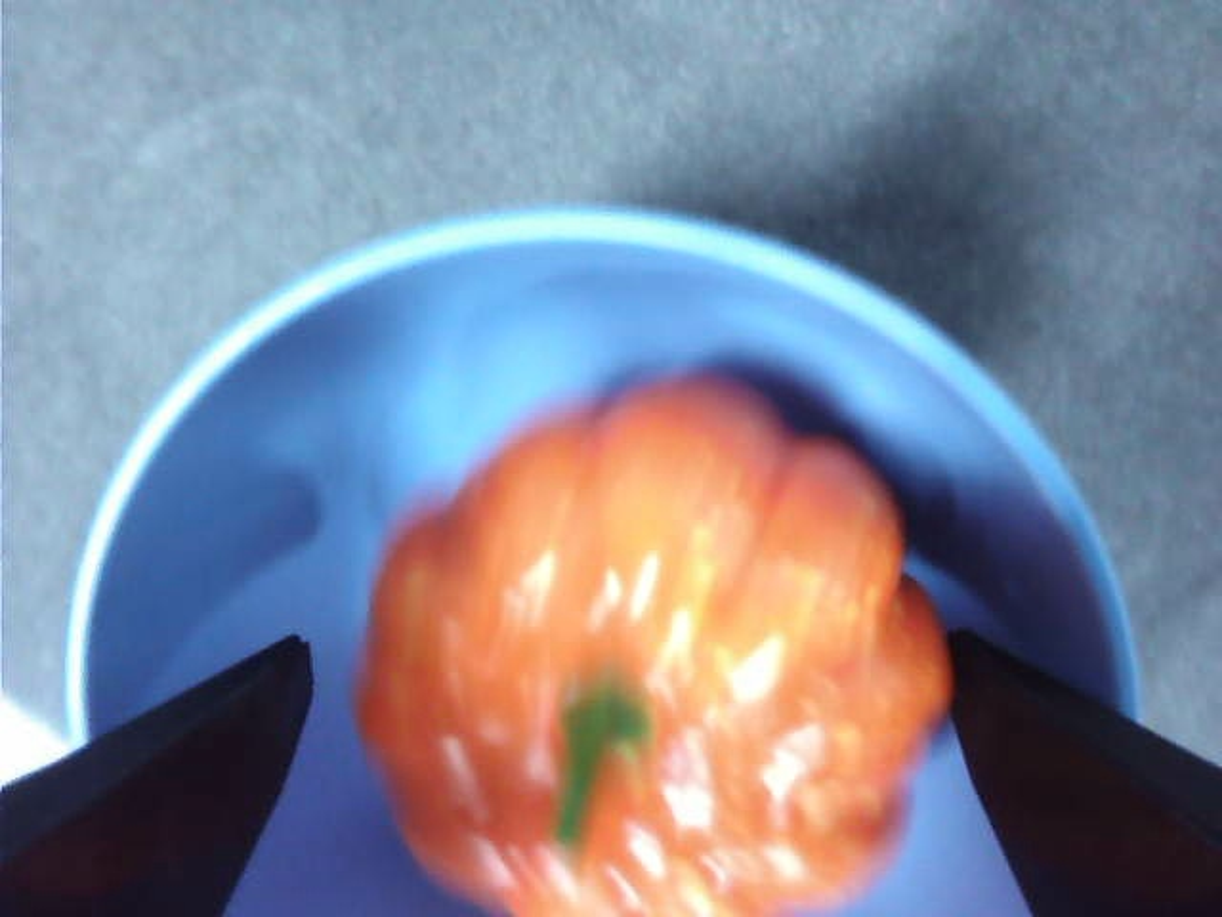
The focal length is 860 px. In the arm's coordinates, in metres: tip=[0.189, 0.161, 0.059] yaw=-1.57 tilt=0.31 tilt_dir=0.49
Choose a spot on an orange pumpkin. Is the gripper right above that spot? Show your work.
Orange pumpkin: at (655, 692)
Where the gripper would land: (633, 662)
Gap right in the image: about 0.006 m
Gap up in the image: about 0.003 m
Image right, in the arm's axes = (cos(yaw), sin(yaw)) = (cos(-1.57), sin(-1.57)) = (0.001, -1.000)
Image up, in the arm's axes = (-sin(yaw), cos(yaw)) = (1.000, 0.001)
Move = gap right * image right + gap up * image up = 0.006 * (0.001, -1.000) + 0.003 * (1.000, 0.001) = (0.003, -0.006) m
Target = tip + move = (0.189, 0.161) + (0.003, -0.006) = (0.192, 0.155) m
Distance to move = sqrt(0.003^2 + (-0.006)^2) = 0.007 m
Lined up (within 0.02 m)? 0.007 < 0.02, so yes
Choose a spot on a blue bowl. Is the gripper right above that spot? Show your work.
Blue bowl: at (363, 390)
Where the gripper would land: (633, 662)
Gap right in the image: about -0.042 m
Gap up in the image: about 0.038 m
Image right, in the arm's axes = (cos(yaw), sin(yaw)) = (cos(-1.57), sin(-1.57)) = (0.001, -1.000)
Image up, in the arm's axes = (-sin(yaw), cos(yaw)) = (1.000, 0.001)
Move = gap right * image right + gap up * image up = -0.042 * (0.001, -1.000) + 0.038 * (1.000, 0.001) = (0.038, 0.042) m
Target = tip + move = (0.189, 0.161) + (0.038, 0.042) = (0.227, 0.203) m
Distance to move = sqrt(0.038^2 + 0.042^2) = 0.057 m
Lined up (within 0.02 m)? 0.057 >= 0.02, so no
